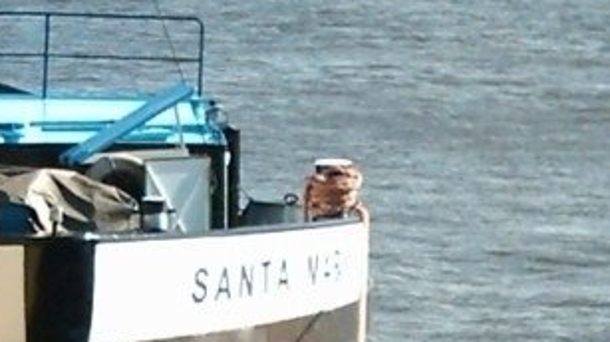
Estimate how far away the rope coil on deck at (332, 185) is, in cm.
1120.3
